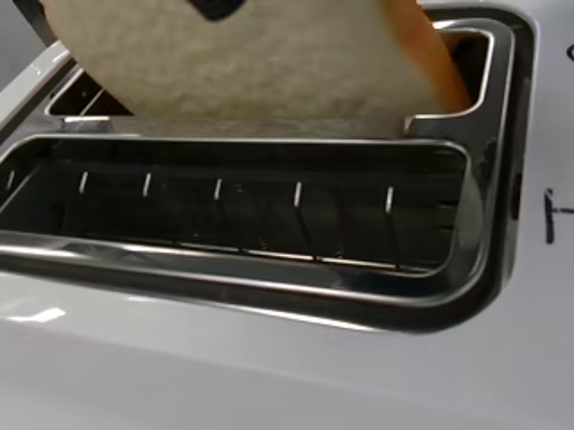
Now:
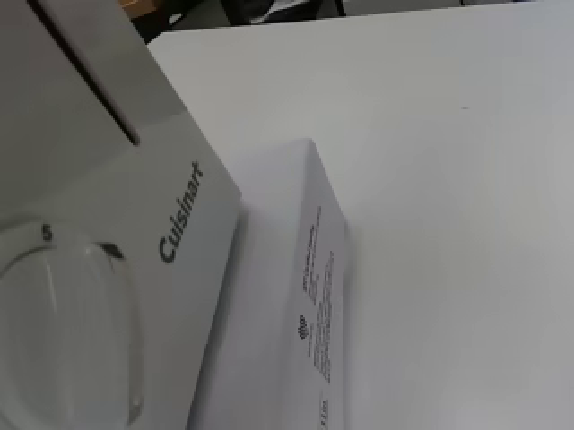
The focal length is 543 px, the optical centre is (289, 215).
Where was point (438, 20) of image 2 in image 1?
out of view
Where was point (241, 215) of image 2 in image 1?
out of view
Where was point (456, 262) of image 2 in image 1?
out of view
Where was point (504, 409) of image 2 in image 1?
out of view
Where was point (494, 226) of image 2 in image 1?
out of view
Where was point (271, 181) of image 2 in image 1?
out of view
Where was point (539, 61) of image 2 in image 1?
out of view
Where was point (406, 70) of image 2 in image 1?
out of view
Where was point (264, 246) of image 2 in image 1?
out of view
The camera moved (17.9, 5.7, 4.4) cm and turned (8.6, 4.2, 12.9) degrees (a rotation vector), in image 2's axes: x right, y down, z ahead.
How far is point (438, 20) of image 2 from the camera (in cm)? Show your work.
Match in image 1: out of view, so can't triangulate
Depth by eye ≈ 39.2 cm
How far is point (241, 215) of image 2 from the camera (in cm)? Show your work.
Match in image 1: out of view, so can't triangulate
Depth by eye ≈ 22.4 cm
